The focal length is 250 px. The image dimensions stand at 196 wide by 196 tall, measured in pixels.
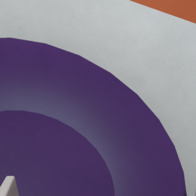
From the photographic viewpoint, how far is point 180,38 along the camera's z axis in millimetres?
164

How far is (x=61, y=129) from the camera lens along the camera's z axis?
19.3cm

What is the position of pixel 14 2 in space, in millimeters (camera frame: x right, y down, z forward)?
(-57, -65, 171)

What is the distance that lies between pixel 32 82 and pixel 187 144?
0.12 meters

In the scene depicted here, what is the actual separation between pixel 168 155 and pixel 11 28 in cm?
14.3

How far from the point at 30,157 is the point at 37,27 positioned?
10.3 centimetres

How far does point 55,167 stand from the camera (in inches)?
8.06

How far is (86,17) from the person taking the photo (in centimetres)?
16.8

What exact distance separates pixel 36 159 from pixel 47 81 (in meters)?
0.07

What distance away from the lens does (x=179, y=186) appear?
181mm

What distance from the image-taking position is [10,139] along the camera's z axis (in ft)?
0.66

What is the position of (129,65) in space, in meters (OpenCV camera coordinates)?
(0.022, -0.023, 0.174)

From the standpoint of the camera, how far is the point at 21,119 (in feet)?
0.64

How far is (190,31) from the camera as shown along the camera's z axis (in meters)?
0.16

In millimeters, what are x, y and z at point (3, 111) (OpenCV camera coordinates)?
(-74, 11, 195)

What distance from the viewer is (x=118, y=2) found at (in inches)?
6.39
